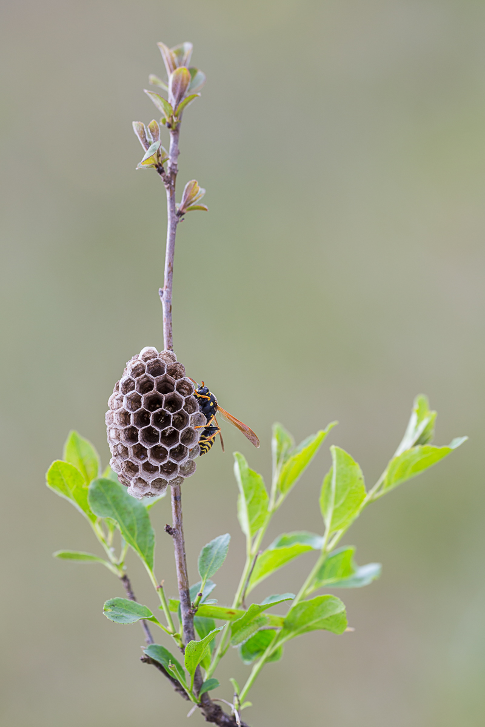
<question>Measure the small green shrub leaf located at (124, 516) to the spot at (130, 441), straight line. I need it in m. No need to be exact.</question>
<answer>0.03</answer>
<question>Measure the spot at (263, 561) to the spot at (125, 441), straight line. I need it in m. No need to be exact.</question>
<answer>0.06</answer>
<question>Would you say the spot at (151, 433) sits under 0.08 meters away from the camera?</question>
<answer>nope</answer>
